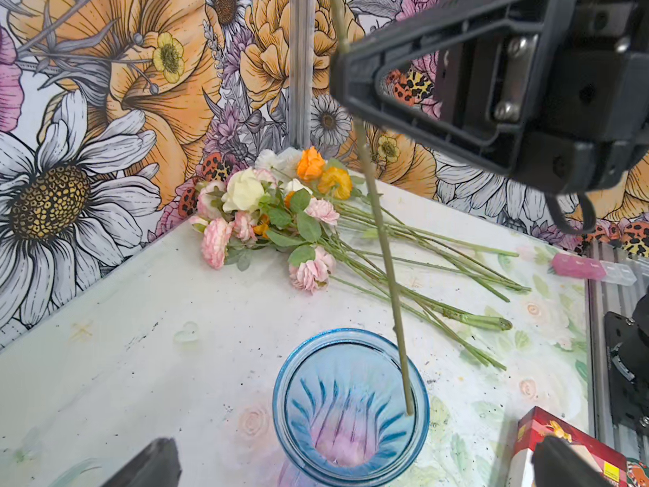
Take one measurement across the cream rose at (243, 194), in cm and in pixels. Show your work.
Real size: about 6.3 cm
Opposite edges: (243, 210), (244, 169)
Size in pixels = sqrt((244 - 243)^2 + (210 - 169)^2) = 41 px
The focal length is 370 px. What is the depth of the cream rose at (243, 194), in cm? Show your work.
Distance = focal length * real size / size in pixels = 370 * 6.3 / 41 = 56.9 cm
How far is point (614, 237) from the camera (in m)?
0.78
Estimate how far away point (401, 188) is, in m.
0.93
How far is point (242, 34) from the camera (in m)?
0.68
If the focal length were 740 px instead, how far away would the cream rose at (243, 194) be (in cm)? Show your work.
Distance = focal length * real size / size in pixels = 740 * 6.3 / 41 = 113.7 cm
